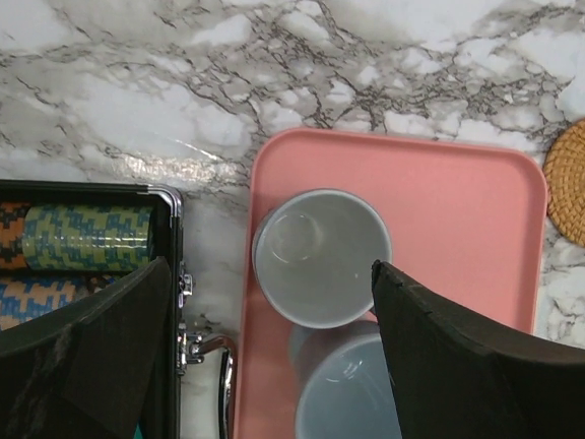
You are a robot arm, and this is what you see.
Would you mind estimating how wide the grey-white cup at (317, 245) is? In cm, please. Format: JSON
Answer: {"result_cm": 6.7}
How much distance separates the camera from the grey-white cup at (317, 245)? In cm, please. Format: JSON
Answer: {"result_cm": 26.7}
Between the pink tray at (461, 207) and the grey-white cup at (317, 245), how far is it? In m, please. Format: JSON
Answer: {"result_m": 0.117}
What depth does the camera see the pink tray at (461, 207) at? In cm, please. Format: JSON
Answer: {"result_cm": 29.6}
